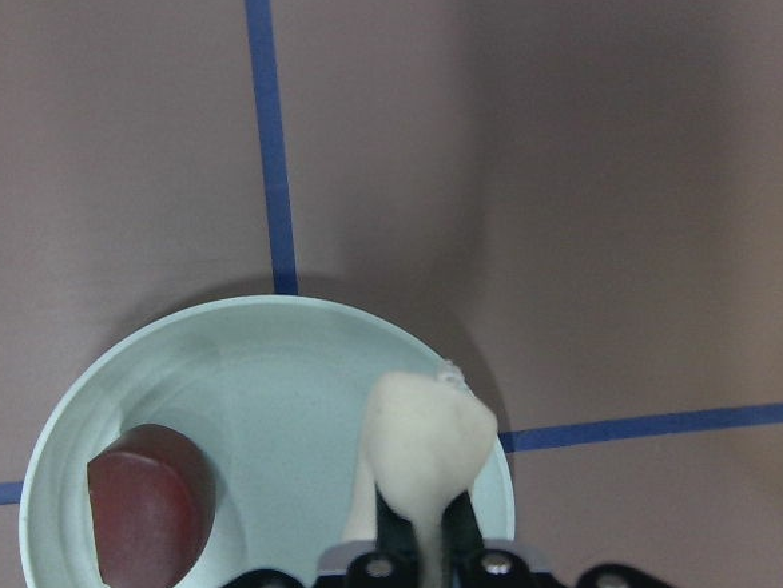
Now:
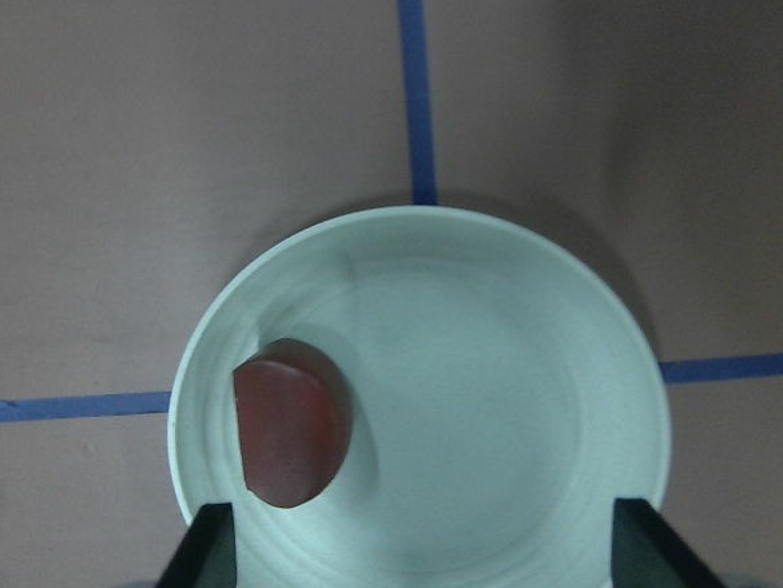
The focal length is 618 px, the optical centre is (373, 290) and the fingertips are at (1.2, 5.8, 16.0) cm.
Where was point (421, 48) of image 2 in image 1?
[276, 146]
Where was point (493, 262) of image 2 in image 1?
[351, 344]
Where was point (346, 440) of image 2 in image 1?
[208, 526]
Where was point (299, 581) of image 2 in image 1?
out of view
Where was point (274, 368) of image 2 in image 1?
[129, 459]
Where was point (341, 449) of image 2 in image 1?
[201, 537]
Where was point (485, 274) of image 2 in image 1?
[344, 355]
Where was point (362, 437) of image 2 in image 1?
[227, 520]
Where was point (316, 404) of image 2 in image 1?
[173, 493]
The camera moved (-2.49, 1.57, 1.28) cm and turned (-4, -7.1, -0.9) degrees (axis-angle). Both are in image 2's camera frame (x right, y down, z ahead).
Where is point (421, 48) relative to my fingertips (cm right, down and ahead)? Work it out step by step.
In image 1: (276, 146)
Lens distortion: small
Corrected for the turn = (276, 146) rotated by (4, 7.1, 0.9) degrees = (355, 101)
Parallax in x = 355 - 421 = -66 px
Pixels from centre = 355 - 373 = -18 px
Depth = (focal length * move right - pixels from centre * move ahead) / parallax = (618 * (-2.49) - (-18) * 1.28) / (-66) = (-1538.82 - (-23.04)) / (-66) = -1515.78 / (-66) = 23.0 cm
Right of the camera = (x - centre x) * depth / focal length = (421 - 373) * 23.0 / 618 = 1.8 cm
Down from the camera = (y - centre y) * depth / focal length = (48 - 290) * 23.0 / 618 = -9.0 cm
Offset = (right, down, depth) - fingertips = (1.8, -9.0, 23.0) - (1.2, 5.8, 16.0) = (0.6, -14.8, 7.0) cm
Between the fingers? no
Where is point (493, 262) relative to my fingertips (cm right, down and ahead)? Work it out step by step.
In image 1: (351, 344)
Lens distortion: small
Corrected for the turn = (351, 344) rotated by (4, 7.1, 0.9) degrees = (427, 301)
Parallax in x = 427 - 493 = -66 px
Pixels from centre = 427 - 373 = 54 px
Depth = (focal length * move right - pixels from centre * move ahead) / parallax = (618 * (-2.49) - 54 * 1.28) / (-66) = (-1538.82 - 69.12) / (-66) = -1607.94 / (-66) = 24.4 cm
Right of the camera = (x - centre x) * depth / focal length = (493 - 373) * 24.4 / 618 = 4.7 cm
Down from the camera = (y - centre y) * depth / focal length = (262 - 290) * 24.4 / 618 = -1.1 cm
Offset = (right, down, depth) - fingertips = (4.7, -1.1, 24.4) - (1.2, 5.8, 16.0) = (3.5, -6.9, 8.4) cm
Between the fingers? no
